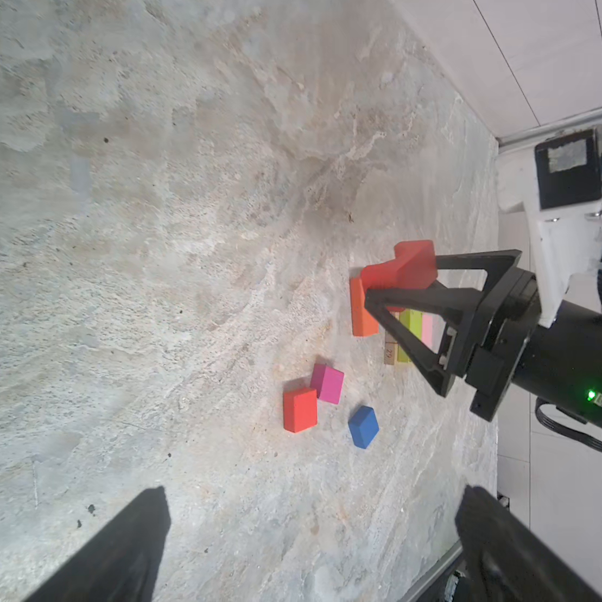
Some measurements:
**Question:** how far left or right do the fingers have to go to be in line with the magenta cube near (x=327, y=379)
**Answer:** Roughly 0.6 in to the right.

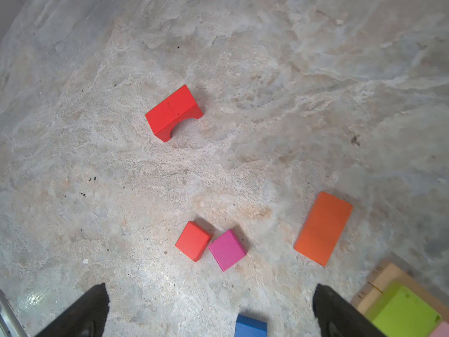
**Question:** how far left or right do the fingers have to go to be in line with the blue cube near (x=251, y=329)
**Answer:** Roughly 1.7 in to the right.

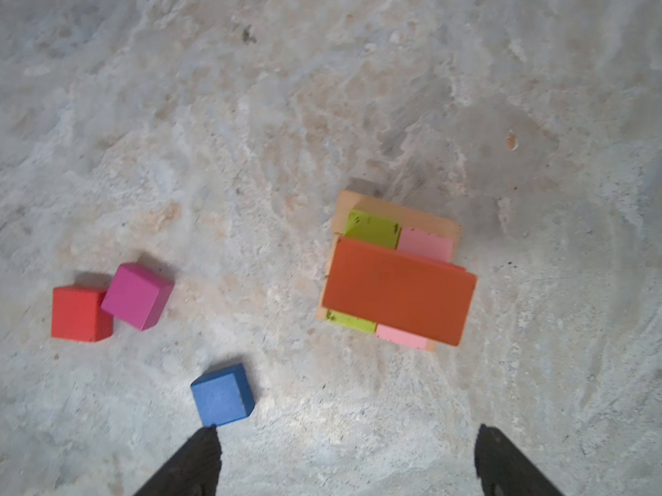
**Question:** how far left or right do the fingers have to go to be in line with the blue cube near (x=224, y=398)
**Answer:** Roughly 2.9 in to the left.

